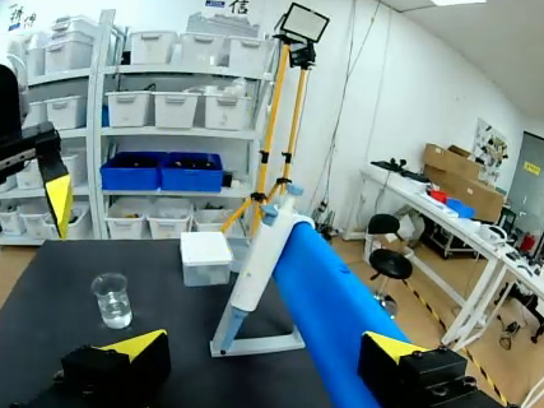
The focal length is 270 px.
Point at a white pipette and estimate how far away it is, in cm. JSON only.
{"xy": [257, 255], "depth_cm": 26.7}
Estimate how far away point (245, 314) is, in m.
0.296
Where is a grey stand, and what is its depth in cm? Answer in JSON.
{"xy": [257, 341], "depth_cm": 43.5}
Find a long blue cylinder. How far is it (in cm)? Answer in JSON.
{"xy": [330, 325], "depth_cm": 18.3}
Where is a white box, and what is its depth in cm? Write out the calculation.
Position in the image: (207, 253)
Edges: (182, 260), (232, 257)
Size in the image = √((232 − 182)² + (260 − 257)²) = 50 px
Real size ≈ 10.6 cm
Depth = focal length × real size / size in the image = 270 × 10.6 / 50 = 57.2 cm
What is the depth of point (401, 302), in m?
1.856
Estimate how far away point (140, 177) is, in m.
1.585
